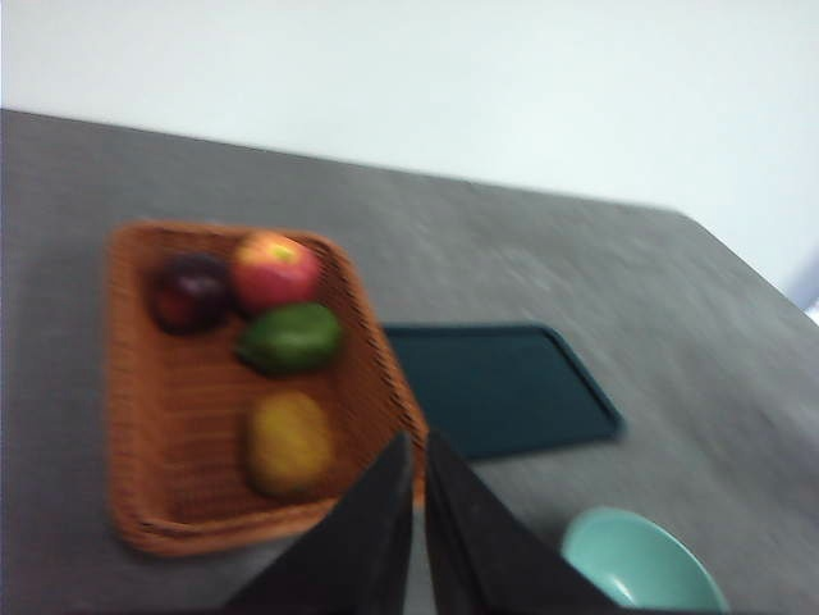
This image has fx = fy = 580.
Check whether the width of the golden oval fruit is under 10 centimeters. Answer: yep
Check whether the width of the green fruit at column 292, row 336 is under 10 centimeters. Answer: yep
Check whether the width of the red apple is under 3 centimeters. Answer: nope
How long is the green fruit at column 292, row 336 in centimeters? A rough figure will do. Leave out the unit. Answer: 8
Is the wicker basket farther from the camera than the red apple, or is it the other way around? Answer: red apple
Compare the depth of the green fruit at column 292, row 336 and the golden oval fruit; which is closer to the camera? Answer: golden oval fruit
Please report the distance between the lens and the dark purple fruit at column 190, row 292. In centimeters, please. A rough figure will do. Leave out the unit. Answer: 44
